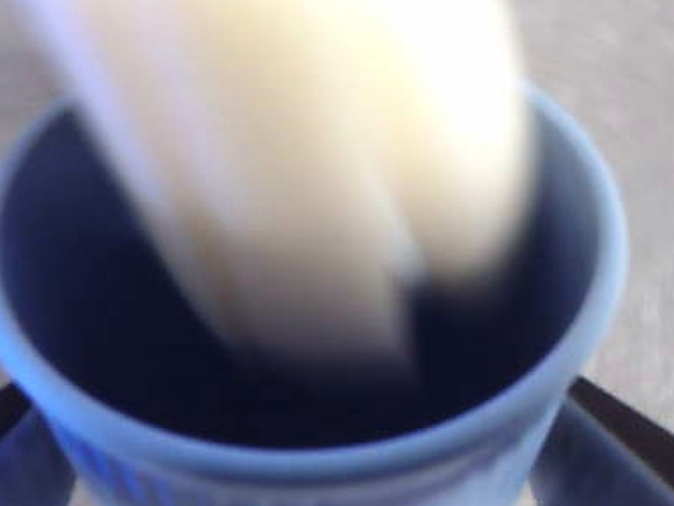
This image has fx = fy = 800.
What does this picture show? A blue cup with a dark interior sits between two dark gripper fingers, with a blurry cream-coloured object reaching into it over a greyish surface.
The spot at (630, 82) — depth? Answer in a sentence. Its depth is about 34.4 centimeters.
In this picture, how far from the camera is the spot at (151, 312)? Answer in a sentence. I'd say 13.3 centimeters.
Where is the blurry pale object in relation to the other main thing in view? The blurry pale object is partly in the blue cup, entering from above.
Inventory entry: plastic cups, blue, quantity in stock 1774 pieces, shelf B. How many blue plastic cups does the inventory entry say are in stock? The entry lists 1774 pieces in stock.
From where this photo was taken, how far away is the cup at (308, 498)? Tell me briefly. Estimated at 7.0 centimeters.
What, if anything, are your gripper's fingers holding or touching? The fingers are on either side of a blue cup and seem to be holding it.
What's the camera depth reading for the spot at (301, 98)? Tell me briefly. Close to 17.0 centimeters.
